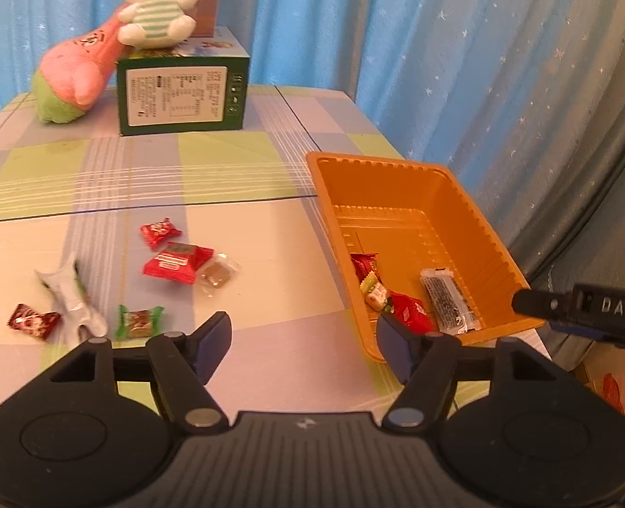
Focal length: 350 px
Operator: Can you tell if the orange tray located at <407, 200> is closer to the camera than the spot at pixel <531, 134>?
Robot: Yep
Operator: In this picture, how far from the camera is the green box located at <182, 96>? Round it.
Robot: 18 inches
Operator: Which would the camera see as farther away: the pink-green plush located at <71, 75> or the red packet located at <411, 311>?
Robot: The pink-green plush
